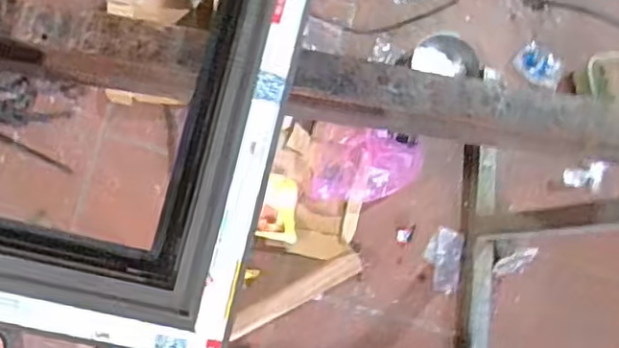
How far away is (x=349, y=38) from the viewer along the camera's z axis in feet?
4.419

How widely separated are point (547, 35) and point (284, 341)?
0.850m

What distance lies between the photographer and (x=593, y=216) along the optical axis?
98.4 centimetres

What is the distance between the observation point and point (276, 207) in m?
1.248

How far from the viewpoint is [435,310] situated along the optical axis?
1315mm

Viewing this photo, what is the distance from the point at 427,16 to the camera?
1378mm

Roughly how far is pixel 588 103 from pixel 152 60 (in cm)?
31.4

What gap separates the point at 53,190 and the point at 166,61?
2.791 ft

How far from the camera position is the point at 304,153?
1.275 m

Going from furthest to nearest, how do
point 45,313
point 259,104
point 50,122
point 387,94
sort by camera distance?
point 50,122, point 387,94, point 259,104, point 45,313

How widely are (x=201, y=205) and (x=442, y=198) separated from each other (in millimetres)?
989

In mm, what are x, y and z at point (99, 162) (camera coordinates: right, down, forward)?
(-384, -20, 1200)

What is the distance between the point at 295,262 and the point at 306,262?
0.079 ft

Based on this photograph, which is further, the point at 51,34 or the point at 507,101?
the point at 507,101

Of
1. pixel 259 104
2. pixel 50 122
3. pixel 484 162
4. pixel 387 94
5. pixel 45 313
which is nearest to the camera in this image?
pixel 45 313

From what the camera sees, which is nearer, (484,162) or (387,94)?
(387,94)

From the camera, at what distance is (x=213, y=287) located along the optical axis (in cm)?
37.0

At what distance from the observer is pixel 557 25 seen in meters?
1.458

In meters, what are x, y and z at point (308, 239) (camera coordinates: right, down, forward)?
(-0.002, 0.127, 1.273)

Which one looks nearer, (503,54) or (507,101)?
(507,101)

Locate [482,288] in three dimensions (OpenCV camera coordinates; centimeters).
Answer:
(34.5, 22.8, 130.2)

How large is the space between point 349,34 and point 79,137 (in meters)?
0.567

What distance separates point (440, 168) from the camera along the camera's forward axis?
1327 millimetres
